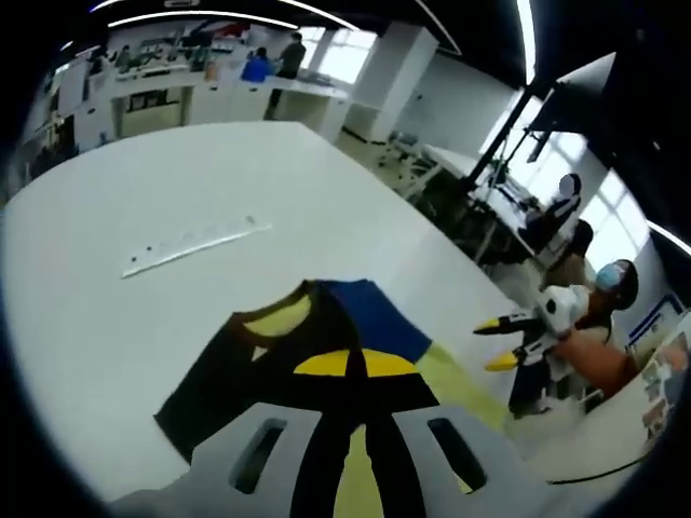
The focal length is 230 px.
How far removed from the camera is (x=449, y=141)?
3.681 meters

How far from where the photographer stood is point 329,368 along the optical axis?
0.092 meters

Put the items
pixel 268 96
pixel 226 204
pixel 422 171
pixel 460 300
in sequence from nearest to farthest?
1. pixel 226 204
2. pixel 460 300
3. pixel 268 96
4. pixel 422 171

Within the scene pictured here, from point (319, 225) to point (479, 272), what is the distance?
468mm

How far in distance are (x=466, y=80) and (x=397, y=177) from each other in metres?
2.637

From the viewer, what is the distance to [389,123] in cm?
358.0

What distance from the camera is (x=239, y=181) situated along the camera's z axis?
450mm

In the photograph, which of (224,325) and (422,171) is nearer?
(224,325)

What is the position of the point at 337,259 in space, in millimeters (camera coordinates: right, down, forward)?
(-32, 10, 408)

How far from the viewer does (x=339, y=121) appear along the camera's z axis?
2598 mm

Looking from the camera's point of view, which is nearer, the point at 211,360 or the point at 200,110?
the point at 211,360

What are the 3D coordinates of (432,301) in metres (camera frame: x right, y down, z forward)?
(0.152, 0.094, 0.429)

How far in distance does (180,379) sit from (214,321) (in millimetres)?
92

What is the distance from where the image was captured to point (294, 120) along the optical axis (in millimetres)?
2660

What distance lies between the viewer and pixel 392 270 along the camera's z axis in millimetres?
447

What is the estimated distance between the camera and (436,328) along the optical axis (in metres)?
0.382

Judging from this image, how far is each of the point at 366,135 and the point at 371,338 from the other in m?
3.780

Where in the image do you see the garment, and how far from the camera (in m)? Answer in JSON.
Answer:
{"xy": [373, 318], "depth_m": 0.345}
